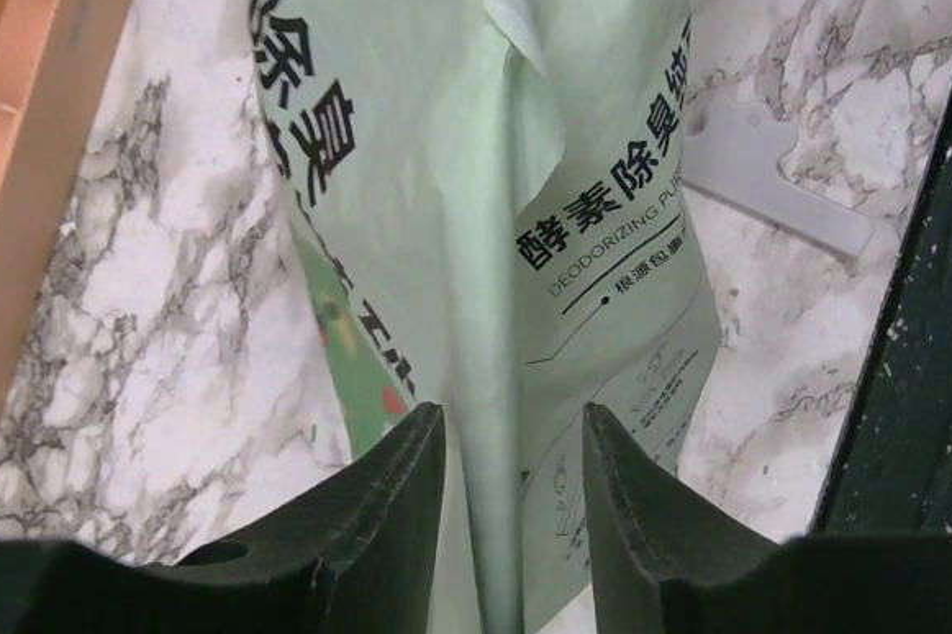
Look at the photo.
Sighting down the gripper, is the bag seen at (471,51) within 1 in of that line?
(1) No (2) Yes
1
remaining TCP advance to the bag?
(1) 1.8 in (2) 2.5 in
1
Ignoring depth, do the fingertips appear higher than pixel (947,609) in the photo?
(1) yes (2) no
1
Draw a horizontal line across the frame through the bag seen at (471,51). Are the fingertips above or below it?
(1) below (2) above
1
